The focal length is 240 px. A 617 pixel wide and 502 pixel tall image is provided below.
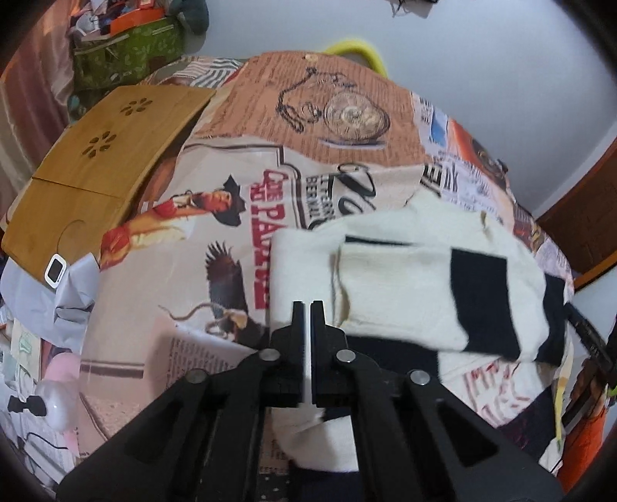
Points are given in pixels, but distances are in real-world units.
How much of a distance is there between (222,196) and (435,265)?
22.4 centimetres

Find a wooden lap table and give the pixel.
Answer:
(96, 155)

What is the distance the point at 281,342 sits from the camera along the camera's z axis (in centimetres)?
8.9

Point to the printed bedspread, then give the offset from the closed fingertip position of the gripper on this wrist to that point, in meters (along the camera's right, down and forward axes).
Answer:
(231, 216), offset (-0.078, -0.068, 0.099)

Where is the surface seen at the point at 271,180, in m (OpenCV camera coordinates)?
(-0.051, -0.092, 0.304)

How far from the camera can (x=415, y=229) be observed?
240 mm

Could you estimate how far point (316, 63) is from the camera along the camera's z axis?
42.3 cm

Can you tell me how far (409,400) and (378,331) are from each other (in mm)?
107

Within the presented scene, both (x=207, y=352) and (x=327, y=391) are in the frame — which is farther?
(x=207, y=352)

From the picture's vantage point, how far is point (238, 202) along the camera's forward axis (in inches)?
9.57

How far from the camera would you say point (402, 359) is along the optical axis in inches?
6.35

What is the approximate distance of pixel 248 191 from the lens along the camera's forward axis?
0.855ft

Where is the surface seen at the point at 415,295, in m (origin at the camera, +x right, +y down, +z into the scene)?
(0.089, 0.038, 0.183)

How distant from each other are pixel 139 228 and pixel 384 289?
22.8cm

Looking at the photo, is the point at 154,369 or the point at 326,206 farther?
the point at 326,206

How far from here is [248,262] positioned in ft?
0.670

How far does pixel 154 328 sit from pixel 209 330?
0.044 metres

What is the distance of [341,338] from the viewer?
92 millimetres

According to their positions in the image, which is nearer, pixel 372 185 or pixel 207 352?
pixel 207 352
